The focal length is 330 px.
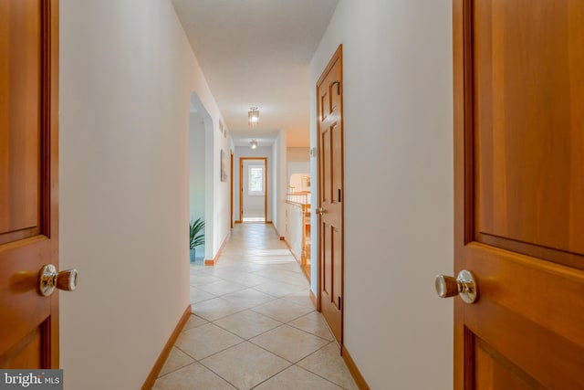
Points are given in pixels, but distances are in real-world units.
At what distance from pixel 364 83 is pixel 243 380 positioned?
6.07 ft

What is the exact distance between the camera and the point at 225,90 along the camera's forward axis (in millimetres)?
4473

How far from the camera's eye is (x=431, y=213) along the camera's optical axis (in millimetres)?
1132

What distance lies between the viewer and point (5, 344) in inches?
23.3

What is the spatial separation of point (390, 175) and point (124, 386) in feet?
5.04

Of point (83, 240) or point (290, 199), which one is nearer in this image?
point (83, 240)

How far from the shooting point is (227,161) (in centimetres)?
741

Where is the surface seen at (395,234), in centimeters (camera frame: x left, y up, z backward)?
(-45, -17, -143)

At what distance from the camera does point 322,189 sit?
2.94m

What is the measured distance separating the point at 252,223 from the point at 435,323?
10087 millimetres

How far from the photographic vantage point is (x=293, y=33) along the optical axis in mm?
2797

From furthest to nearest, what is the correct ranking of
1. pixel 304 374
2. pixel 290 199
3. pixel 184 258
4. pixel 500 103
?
1. pixel 290 199
2. pixel 184 258
3. pixel 304 374
4. pixel 500 103

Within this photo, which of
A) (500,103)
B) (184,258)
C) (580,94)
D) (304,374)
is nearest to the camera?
(580,94)

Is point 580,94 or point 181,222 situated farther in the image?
point 181,222

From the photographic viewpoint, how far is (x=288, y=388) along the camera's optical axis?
1.87 metres

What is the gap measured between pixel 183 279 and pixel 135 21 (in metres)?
1.98

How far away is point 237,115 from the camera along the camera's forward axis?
19.9 feet

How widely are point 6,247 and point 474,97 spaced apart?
38.2 inches

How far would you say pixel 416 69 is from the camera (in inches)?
48.2

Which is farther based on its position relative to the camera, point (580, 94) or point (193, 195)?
point (193, 195)

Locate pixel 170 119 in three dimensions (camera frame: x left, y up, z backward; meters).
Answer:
(0.87, 0.54, -2.36)

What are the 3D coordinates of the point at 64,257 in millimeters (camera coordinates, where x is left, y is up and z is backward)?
(708, -193, -1023)

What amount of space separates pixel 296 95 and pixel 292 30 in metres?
1.96
